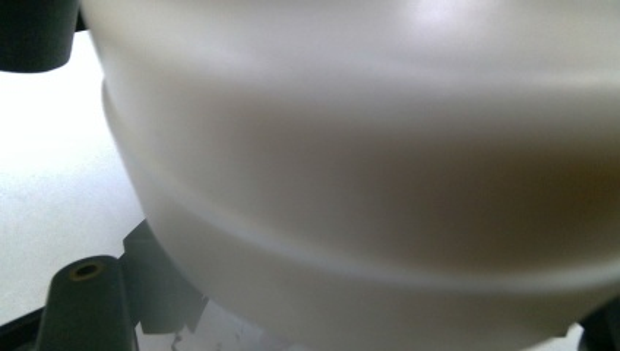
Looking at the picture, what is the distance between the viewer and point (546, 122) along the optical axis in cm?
22.1

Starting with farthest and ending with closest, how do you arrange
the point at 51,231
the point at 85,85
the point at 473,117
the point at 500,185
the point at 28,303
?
the point at 85,85 > the point at 473,117 > the point at 500,185 > the point at 51,231 > the point at 28,303

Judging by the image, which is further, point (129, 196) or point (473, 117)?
point (473, 117)

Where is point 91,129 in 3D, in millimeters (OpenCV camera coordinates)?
(-145, -30, 209)

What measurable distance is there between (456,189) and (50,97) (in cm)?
29.5

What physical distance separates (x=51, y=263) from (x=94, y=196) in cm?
4.0

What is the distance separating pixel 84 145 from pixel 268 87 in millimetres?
122

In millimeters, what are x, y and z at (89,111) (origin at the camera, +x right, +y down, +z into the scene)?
(-157, -45, 225)

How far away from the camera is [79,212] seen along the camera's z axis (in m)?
0.157

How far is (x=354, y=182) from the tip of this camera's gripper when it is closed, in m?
0.082

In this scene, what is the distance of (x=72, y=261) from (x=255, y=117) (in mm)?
128

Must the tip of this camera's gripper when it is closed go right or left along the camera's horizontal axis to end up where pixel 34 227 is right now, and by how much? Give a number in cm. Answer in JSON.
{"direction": "left", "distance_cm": 14.0}

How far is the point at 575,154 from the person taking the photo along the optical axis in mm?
212

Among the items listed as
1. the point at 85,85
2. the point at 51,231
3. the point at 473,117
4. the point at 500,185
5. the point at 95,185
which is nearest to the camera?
the point at 51,231

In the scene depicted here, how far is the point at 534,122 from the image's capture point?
22.1 centimetres

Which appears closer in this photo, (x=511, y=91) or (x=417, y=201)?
(x=417, y=201)

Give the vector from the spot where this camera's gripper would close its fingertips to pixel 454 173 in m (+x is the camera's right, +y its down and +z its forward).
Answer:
(0.080, -0.008, 0.083)

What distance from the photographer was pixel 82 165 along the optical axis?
0.183 meters

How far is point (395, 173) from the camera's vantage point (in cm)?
19.3

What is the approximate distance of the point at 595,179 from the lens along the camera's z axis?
20.5 cm

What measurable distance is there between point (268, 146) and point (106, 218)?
3.82 inches

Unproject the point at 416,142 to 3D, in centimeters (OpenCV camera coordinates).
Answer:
(6.9, -2.1, 20.4)

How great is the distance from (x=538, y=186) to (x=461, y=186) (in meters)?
0.054

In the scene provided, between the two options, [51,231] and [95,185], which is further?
[95,185]

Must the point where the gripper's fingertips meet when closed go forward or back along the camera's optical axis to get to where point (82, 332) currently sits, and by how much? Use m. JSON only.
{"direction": "back", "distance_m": 0.060}

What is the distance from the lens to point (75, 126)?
212 mm

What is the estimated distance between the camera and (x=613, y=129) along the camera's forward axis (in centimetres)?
21.8
